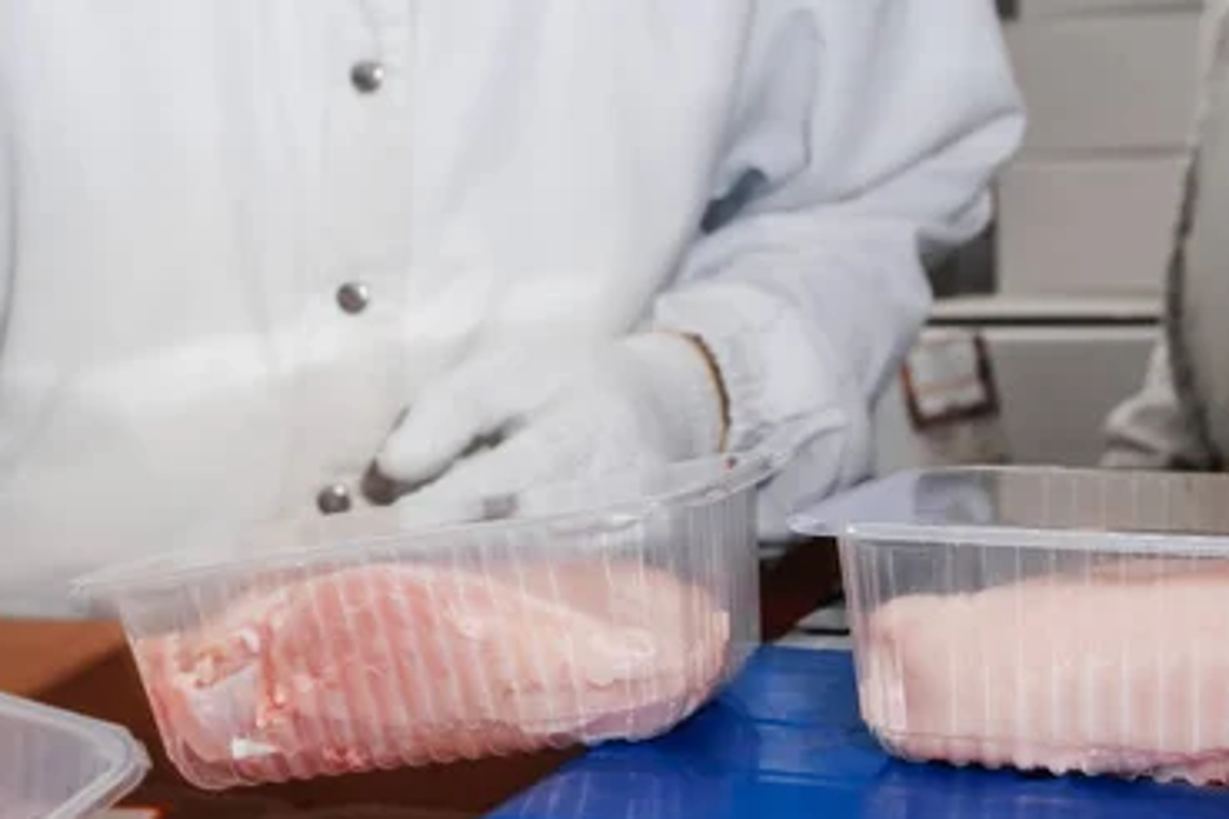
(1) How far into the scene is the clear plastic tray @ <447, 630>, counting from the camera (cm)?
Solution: ~103.1 cm.
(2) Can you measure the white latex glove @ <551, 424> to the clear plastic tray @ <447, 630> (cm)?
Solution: ~20.3 cm.
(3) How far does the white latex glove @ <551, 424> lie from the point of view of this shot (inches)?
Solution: ~47.8 in.
